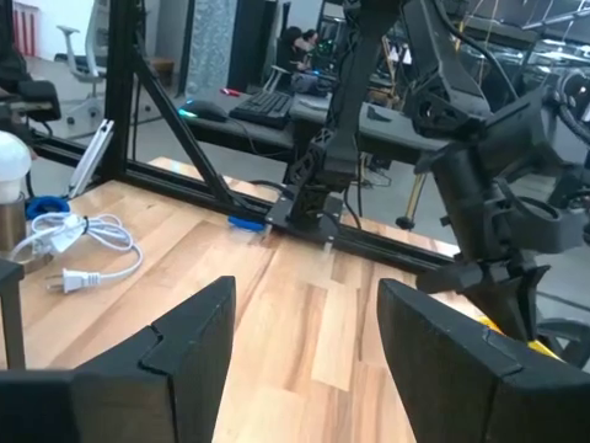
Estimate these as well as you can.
> I want the one farther from the camera, the surface at (x=207, y=112) or the surface at (x=184, y=140).
surface at (x=207, y=112)
> Taking 80 centimeters as the threshold, is the surface at (x=234, y=163) beyond it from the camera?
yes
> When you look at this picture and think about how far things are from the camera, which would you say is nearer, the surface at (x=541, y=323) or the surface at (x=76, y=359)?
surface at (x=76, y=359)
> From this vantage point, how far off is the surface at (x=323, y=363)? (Unit: centimetres)
43.9
